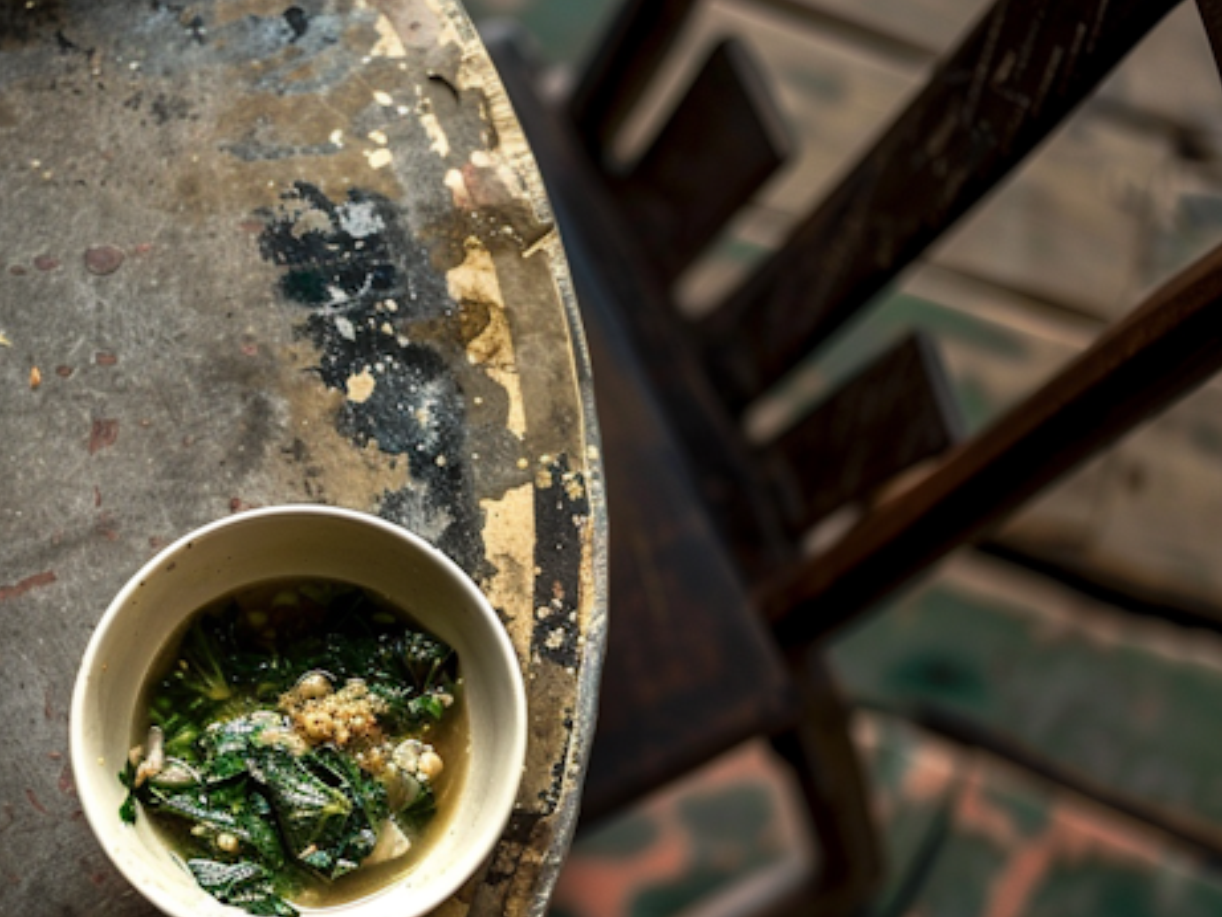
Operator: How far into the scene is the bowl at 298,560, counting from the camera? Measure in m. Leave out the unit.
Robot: 0.644
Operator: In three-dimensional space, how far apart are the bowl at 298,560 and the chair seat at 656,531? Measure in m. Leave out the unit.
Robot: 0.228
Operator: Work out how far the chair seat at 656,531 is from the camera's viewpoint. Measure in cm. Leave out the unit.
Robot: 83.7
